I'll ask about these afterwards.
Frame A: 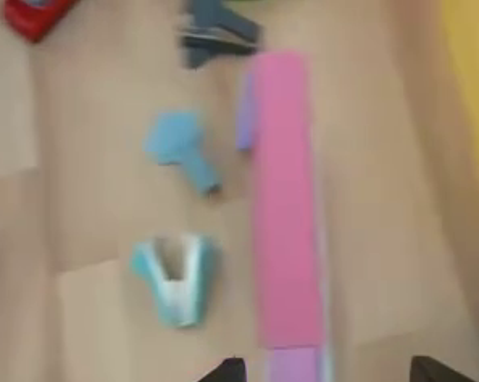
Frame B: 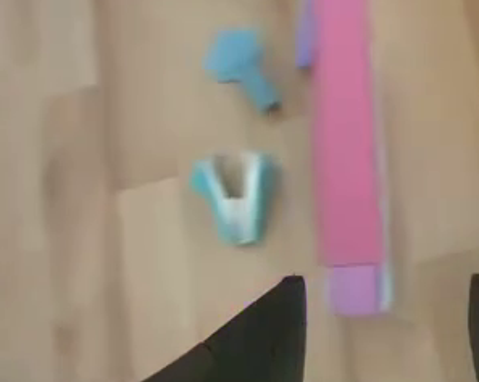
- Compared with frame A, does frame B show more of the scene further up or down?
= down
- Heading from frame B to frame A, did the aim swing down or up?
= up
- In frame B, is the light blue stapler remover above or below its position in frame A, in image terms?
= above
